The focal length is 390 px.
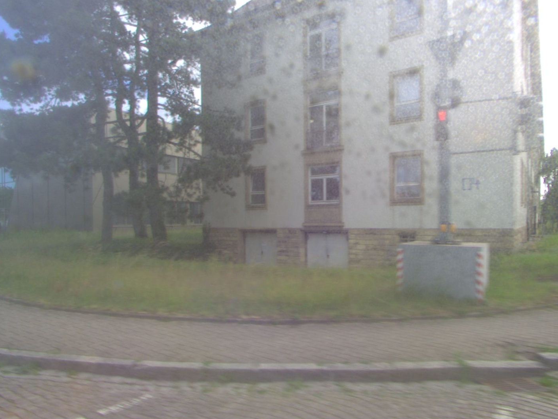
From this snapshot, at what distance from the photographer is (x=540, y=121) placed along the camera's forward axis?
245 inches

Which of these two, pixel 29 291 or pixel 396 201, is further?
pixel 396 201

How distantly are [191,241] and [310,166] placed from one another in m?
9.72

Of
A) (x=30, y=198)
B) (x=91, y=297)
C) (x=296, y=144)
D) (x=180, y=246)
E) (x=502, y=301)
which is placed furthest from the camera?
(x=30, y=198)

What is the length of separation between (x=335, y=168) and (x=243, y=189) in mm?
5417

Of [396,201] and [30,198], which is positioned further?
[30,198]

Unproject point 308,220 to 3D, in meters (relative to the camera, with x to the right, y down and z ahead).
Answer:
(1.50, 0.53, 19.38)

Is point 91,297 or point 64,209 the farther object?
point 64,209

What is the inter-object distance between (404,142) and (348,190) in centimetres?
331

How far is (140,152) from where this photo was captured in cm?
1476

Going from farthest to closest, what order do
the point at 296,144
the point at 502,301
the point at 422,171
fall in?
the point at 296,144 → the point at 422,171 → the point at 502,301

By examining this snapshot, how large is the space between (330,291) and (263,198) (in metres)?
16.6

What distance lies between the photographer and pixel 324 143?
752 inches

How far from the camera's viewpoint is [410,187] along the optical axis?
19.4 meters

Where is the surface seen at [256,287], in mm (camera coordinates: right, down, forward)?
(-394, 1360, 7025)

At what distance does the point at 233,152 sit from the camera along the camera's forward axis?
1931cm

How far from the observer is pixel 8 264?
37.3 ft

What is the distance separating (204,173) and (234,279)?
8.18m

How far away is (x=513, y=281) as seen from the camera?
719 centimetres

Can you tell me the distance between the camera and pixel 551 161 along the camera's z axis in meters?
27.9

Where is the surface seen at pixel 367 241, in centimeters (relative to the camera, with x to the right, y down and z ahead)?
(409, 140, 1747)

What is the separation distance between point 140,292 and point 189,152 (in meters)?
10.4

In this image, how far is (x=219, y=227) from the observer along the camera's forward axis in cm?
2306
